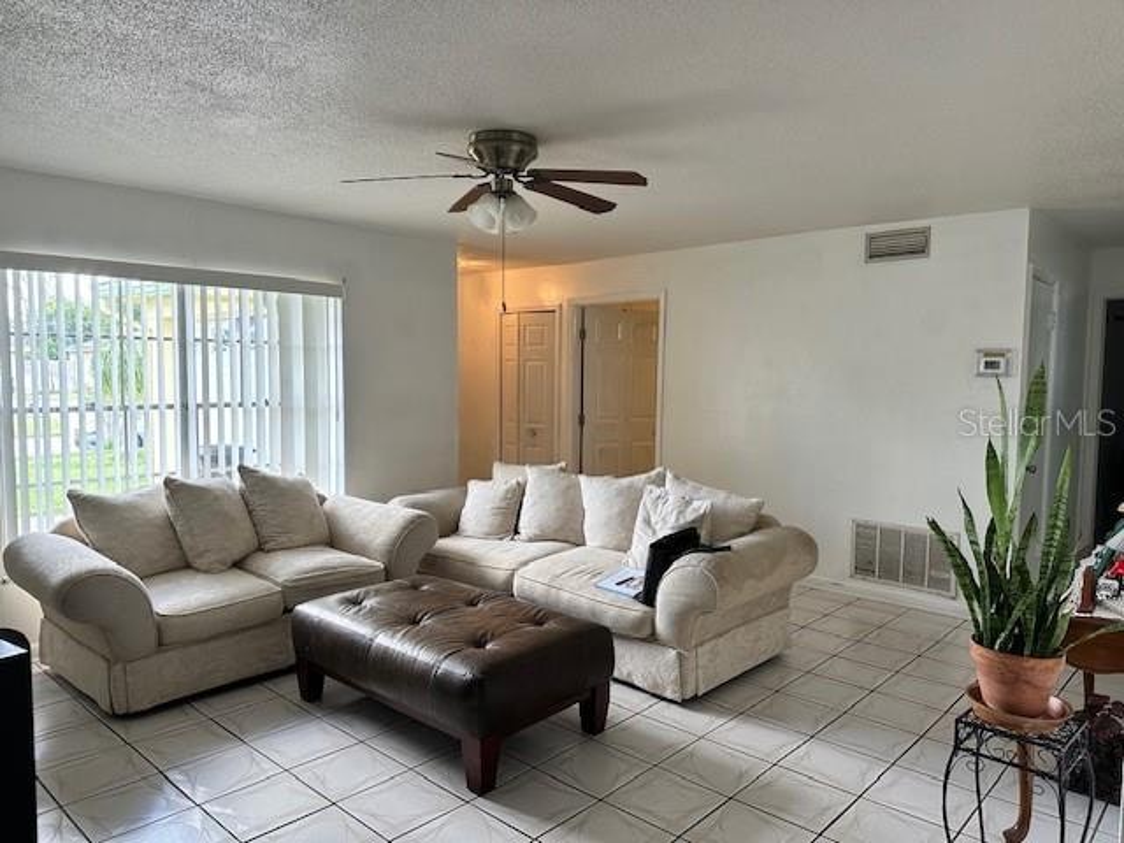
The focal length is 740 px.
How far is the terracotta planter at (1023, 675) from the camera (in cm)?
187.7
